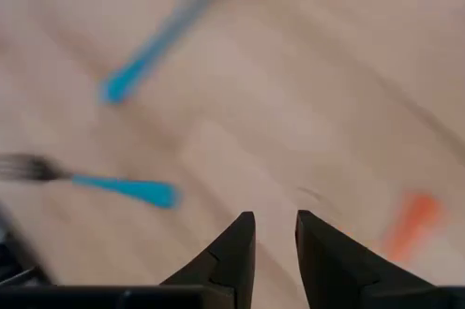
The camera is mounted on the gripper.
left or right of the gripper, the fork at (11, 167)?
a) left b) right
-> a) left
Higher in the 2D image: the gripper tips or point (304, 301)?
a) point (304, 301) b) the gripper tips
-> b) the gripper tips
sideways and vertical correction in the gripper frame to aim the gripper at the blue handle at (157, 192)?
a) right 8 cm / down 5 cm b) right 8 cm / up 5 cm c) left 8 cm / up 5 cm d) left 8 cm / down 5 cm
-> d) left 8 cm / down 5 cm
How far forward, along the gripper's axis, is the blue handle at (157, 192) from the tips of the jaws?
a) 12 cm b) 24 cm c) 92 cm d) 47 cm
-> a) 12 cm
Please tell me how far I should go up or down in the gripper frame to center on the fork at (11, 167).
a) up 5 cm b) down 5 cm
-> b) down 5 cm
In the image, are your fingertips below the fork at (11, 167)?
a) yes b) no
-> a) yes
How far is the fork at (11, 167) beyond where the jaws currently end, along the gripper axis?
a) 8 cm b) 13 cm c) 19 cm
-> c) 19 cm
